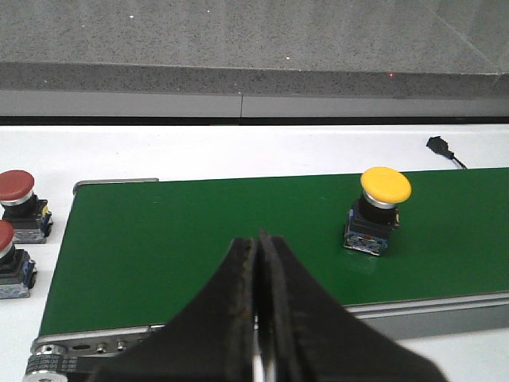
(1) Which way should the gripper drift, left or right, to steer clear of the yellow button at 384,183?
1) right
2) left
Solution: 2
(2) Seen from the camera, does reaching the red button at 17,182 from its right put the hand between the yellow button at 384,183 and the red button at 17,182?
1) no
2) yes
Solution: 2
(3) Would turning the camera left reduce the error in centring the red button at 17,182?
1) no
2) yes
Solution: 2
